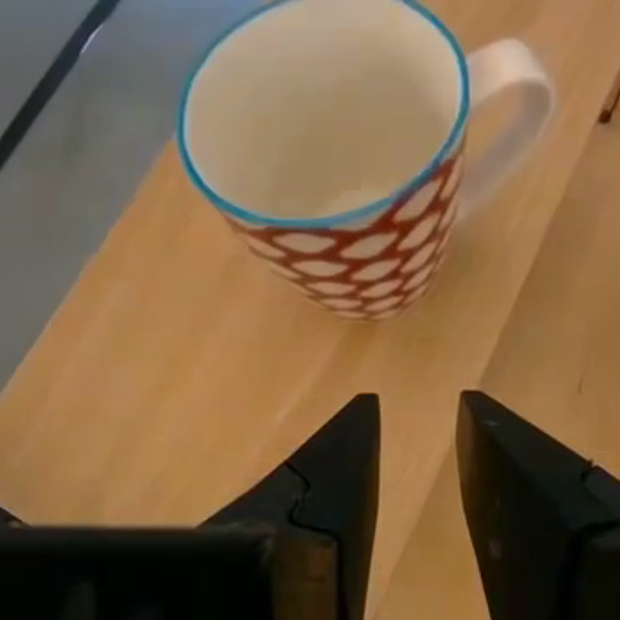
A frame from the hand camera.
Does nudging the red-and-white patterned mug at column 335, row 88 on its right side, as the camera sees it, move it farther or closer, relative to the handle at column 504, row 67?
(A) closer (B) farther
Answer:
B
If the handle at column 504, row 67 and the red-and-white patterned mug at column 335, row 88 were both pushed rightward across the camera's view, which of the handle at column 504, row 67 or the red-and-white patterned mug at column 335, row 88 would be in the lead?
(A) the handle (B) the red-and-white patterned mug
Answer:
A
